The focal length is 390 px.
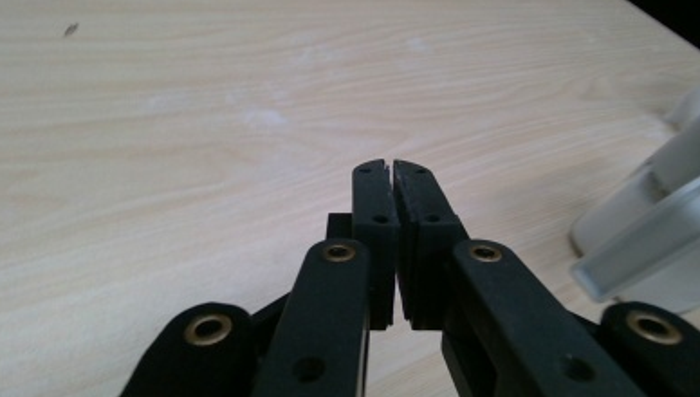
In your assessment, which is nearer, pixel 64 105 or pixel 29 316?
pixel 29 316

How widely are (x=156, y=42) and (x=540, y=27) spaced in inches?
15.46

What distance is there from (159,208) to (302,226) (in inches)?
2.81

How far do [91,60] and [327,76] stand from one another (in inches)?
6.02

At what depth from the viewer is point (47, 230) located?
0.180m

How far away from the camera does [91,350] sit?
0.509 feet

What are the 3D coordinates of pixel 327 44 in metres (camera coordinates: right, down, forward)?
(-0.018, -0.126, 0.319)

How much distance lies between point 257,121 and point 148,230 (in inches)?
3.70

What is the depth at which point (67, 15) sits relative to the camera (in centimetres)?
27.2

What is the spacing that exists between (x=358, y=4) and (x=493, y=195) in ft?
0.768

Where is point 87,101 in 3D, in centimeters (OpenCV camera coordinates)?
(-15.2, -5.6, 23.0)

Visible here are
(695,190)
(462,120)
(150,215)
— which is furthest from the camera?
(462,120)

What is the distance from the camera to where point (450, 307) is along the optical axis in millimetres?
82

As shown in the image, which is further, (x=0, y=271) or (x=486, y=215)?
(x=486, y=215)

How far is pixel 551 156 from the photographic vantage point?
292 millimetres

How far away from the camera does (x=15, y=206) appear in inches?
7.23

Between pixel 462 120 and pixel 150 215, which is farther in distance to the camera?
pixel 462 120

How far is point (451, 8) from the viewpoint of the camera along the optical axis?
413mm

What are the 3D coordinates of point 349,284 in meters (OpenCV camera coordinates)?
(0.000, 0.015, 0.068)

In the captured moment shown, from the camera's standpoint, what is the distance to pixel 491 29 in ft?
1.317

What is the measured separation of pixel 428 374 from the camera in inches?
6.94

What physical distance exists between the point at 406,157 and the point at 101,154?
17.5 cm

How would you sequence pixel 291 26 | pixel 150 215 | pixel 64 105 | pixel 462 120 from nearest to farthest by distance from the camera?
pixel 150 215, pixel 64 105, pixel 462 120, pixel 291 26
